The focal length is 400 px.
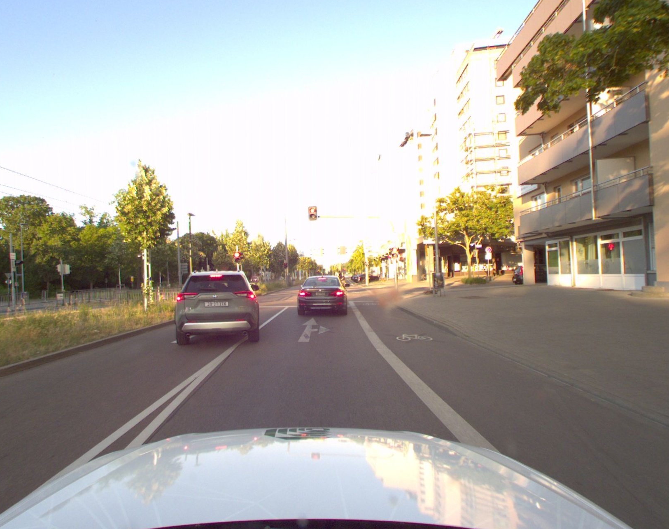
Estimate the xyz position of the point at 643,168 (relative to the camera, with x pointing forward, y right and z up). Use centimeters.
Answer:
(1467, 1015, 312)

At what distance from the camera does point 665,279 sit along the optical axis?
1419 cm

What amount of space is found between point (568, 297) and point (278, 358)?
1265 cm

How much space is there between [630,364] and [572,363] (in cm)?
68

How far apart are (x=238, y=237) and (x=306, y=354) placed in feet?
95.9

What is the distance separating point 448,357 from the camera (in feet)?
23.6

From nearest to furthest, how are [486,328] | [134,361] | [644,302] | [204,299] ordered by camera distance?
[134,361] → [204,299] → [486,328] → [644,302]

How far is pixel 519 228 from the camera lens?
28.1 meters

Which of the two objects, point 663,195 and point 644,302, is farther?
point 663,195

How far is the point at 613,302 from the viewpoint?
13.1 metres

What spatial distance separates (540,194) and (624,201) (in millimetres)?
9988

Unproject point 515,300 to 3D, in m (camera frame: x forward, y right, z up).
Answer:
(15.93, 6.70, -1.37)

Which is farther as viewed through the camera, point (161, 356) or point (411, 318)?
point (411, 318)

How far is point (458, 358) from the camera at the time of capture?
715 centimetres

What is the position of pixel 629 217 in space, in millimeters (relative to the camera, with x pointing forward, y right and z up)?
(17770, 11805, 1849)

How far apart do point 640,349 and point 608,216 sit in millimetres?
12919

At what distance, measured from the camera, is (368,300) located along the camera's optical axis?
72.5 ft

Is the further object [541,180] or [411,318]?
[541,180]

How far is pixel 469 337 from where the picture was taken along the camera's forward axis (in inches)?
363

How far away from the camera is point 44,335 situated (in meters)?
8.03

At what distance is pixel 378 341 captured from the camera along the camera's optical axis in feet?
29.1

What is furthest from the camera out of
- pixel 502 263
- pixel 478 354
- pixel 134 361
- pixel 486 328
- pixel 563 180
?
pixel 502 263

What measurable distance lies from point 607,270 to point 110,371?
21.0m
